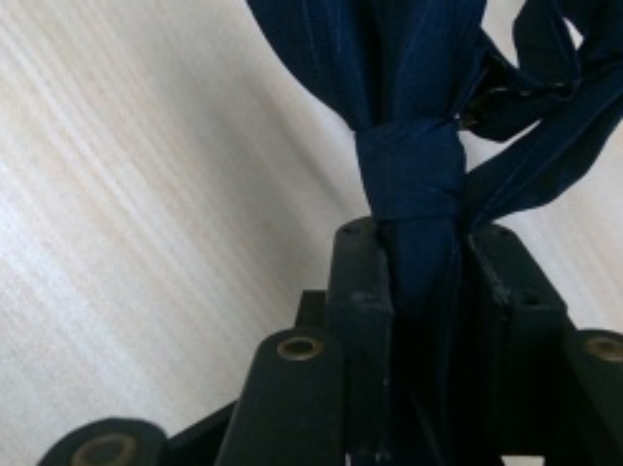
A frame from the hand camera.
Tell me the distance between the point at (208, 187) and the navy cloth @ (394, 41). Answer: 0.075 metres
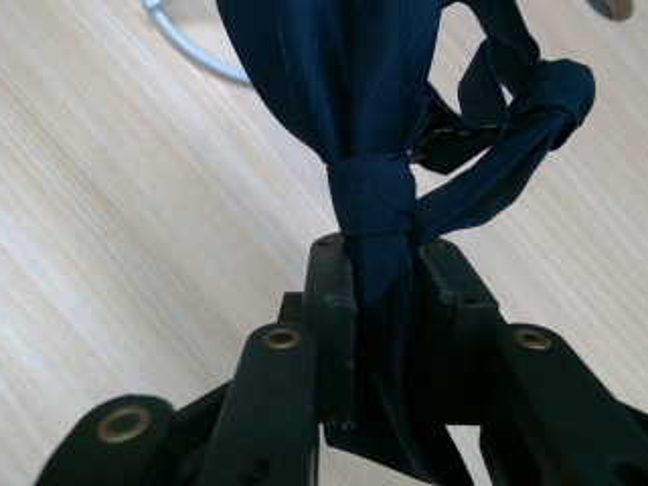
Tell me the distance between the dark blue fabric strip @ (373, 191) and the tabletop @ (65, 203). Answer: 0.160 metres
